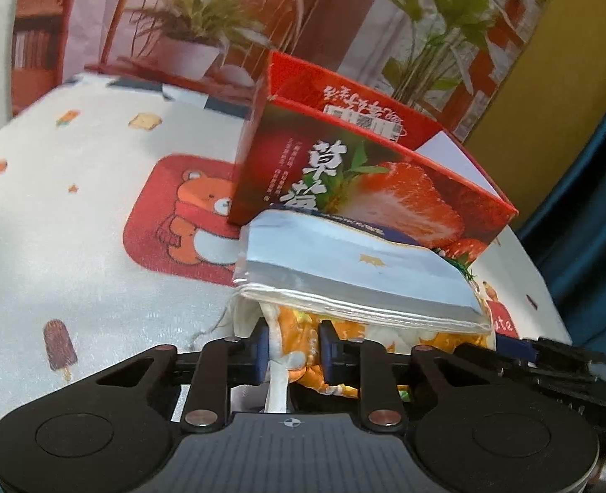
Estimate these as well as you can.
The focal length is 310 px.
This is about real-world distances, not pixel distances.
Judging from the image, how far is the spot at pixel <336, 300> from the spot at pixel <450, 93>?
Approx. 75.8 cm.
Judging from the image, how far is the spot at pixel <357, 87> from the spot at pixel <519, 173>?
Approx. 61.0 cm.
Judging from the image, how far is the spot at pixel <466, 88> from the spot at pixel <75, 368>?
Approx. 88.8 cm.
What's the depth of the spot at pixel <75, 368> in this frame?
Approx. 13.4 cm.
